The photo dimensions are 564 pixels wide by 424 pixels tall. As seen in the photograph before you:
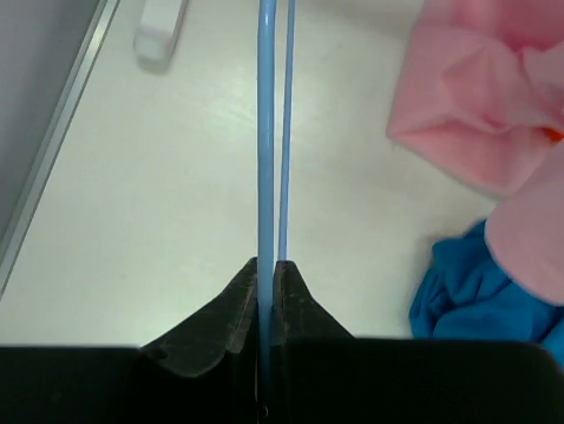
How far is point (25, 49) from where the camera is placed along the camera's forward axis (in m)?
0.357

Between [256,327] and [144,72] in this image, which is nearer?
[256,327]

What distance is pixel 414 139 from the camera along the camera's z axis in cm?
40.7

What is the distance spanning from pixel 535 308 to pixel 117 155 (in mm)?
368

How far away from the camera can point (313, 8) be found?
0.414 meters

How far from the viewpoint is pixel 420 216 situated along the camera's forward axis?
411mm

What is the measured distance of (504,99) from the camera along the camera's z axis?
0.372m

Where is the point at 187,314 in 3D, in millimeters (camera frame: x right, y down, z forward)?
(-82, 89, 399)

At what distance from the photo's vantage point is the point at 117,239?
0.398 m

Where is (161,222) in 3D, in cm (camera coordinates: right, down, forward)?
(-10.4, 0.9, 40.1)

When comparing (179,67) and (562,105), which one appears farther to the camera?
(179,67)

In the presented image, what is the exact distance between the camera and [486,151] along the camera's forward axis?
0.399 meters

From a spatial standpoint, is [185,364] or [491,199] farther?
[491,199]

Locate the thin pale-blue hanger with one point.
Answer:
(264,102)

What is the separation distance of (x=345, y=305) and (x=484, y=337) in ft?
0.377

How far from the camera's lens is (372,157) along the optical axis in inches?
16.20

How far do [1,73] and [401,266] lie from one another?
355 millimetres

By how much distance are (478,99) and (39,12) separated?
0.359 m
